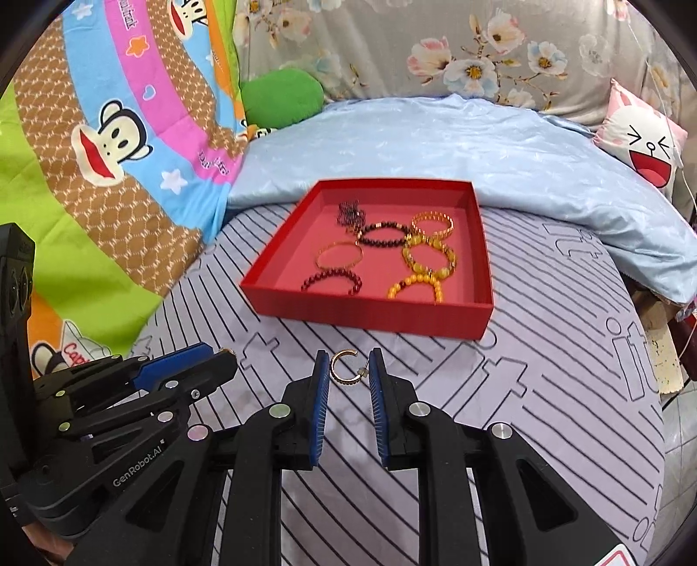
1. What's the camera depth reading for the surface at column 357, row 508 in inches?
6.0 in
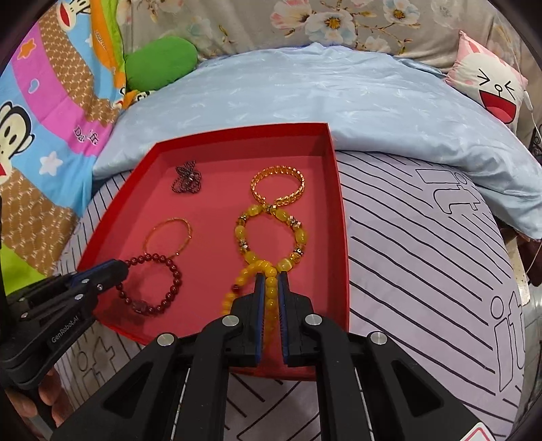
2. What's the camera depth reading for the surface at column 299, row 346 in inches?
2.7 in
